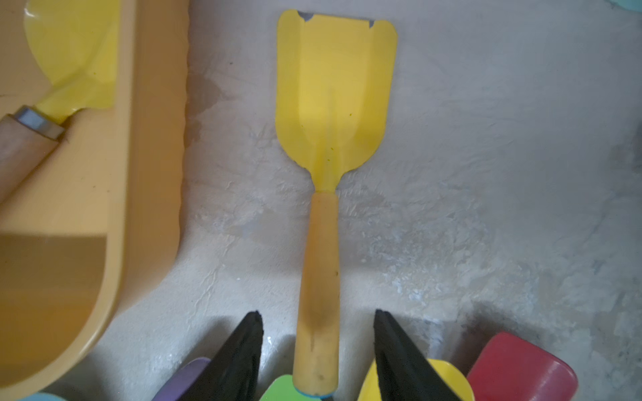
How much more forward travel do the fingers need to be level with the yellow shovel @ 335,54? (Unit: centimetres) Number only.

10.6

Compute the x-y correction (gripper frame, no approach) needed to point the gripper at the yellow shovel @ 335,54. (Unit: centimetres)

1.1 right / 10.0 up

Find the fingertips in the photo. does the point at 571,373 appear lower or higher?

lower

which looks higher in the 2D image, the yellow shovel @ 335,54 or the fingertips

the yellow shovel @ 335,54

